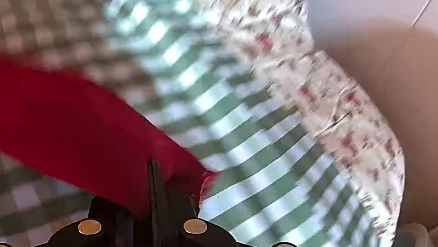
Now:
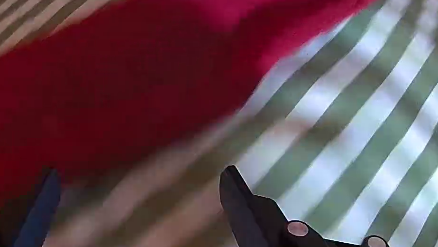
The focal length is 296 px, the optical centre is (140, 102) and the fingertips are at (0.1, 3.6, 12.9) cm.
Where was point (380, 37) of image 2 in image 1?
[249, 152]
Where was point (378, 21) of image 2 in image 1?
[252, 141]
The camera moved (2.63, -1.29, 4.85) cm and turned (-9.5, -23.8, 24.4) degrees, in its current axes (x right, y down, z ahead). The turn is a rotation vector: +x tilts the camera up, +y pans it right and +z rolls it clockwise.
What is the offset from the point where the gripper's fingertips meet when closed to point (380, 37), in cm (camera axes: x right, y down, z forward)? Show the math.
In image 1: (249, 152)
Lens distortion: too large to triangulate
Estimated depth: about 14.5 cm
Right of the camera: about 16.1 cm
Down from the camera: about -4.4 cm
From the fingertips = (right, down, depth) - fingertips = (16.1, -4.4, 14.5) - (0.1, 3.6, 12.9) = (16.0, -8.0, 1.6) cm
Would closing now pinch that exact spot? no
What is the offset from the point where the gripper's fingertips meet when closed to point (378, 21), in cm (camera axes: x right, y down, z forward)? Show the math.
In image 1: (252, 141)
Lens distortion: too large to triangulate
Estimated depth: about 15.1 cm
Right of the camera: about 16.6 cm
Down from the camera: about -5.7 cm
From the fingertips = (right, down, depth) - fingertips = (16.6, -5.7, 15.1) - (0.1, 3.6, 12.9) = (16.5, -9.3, 2.2) cm
Would closing now pinch that exact spot? no
